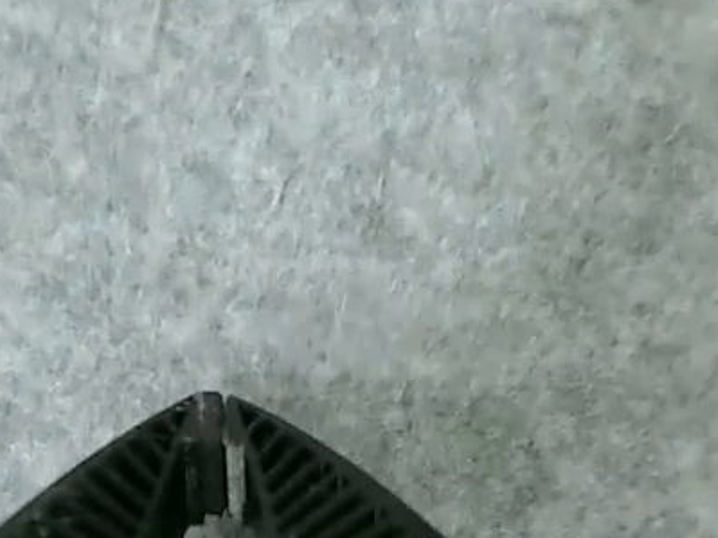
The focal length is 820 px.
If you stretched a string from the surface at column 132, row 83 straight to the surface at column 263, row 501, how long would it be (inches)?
Best guess: 2.9 in.
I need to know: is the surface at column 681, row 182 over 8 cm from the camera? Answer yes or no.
yes
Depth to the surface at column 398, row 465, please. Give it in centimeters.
Depth: 13.7 cm.
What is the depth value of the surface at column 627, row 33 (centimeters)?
The surface at column 627, row 33 sits about 15.3 cm away.
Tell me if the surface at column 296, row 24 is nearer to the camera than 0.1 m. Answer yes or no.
no
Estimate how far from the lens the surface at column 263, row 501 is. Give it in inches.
That's 3.9 in.
